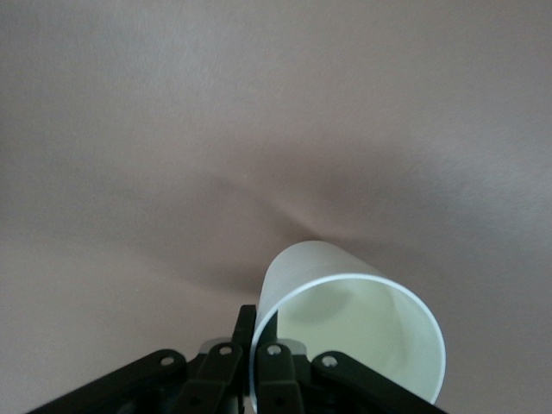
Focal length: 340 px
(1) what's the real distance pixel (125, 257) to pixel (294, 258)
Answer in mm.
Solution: Roughly 124 millimetres.
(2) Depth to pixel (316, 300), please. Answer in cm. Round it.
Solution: Roughly 23 centimetres.
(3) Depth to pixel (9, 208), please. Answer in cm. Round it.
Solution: Roughly 22 centimetres.
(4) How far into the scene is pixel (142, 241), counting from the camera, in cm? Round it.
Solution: Roughly 23 centimetres.
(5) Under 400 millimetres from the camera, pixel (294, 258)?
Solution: Yep.
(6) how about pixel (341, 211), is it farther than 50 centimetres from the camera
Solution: Nope.
